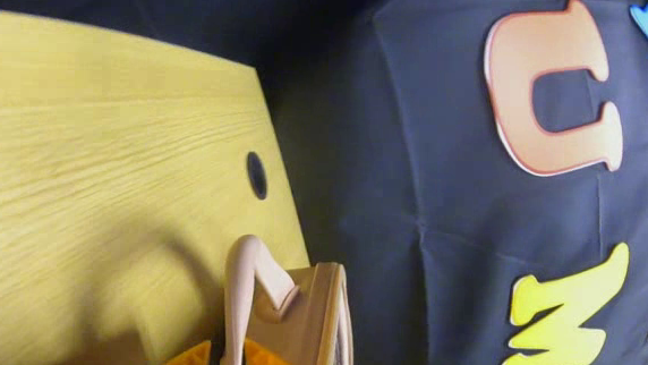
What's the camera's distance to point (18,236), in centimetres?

9.8 centimetres

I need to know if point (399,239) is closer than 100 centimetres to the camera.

Yes

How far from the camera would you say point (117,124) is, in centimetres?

17.3 centimetres

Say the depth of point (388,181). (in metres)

0.504 metres

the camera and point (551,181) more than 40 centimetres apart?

Yes

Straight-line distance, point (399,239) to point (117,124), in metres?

0.436 metres

